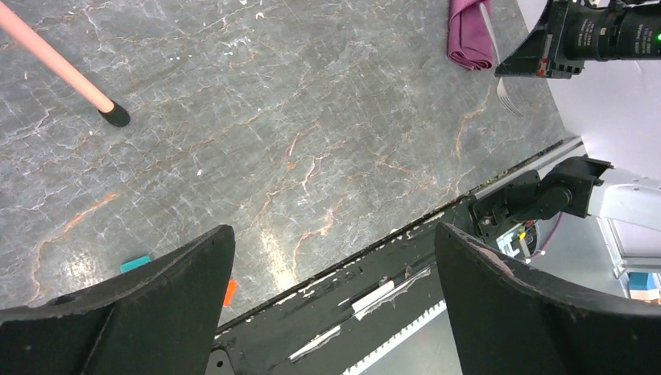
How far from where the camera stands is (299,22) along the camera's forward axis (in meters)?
0.47

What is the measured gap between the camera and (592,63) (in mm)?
680

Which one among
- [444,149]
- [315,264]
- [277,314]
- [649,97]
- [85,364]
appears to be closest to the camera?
[85,364]

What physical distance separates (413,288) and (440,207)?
13.5cm

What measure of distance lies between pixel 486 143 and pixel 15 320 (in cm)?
64.7

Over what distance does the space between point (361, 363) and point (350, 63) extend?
40.1cm

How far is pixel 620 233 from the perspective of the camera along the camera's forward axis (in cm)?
74.3

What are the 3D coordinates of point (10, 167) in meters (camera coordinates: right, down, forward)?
(-0.283, -0.018, 0.310)

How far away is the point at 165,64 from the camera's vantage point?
1.256 feet

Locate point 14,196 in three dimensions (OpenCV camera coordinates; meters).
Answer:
(-0.278, 0.008, 0.309)

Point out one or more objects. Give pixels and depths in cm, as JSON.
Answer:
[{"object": "napkin", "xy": [469, 33], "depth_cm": 60.9}]

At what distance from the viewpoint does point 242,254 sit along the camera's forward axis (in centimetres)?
38.9

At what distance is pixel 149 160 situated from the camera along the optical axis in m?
0.36

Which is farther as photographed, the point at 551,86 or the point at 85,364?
the point at 551,86

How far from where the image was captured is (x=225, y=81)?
1.348 ft

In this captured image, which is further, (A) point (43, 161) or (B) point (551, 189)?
(B) point (551, 189)

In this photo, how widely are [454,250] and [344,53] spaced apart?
16.94 inches

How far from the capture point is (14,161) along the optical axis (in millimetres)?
312
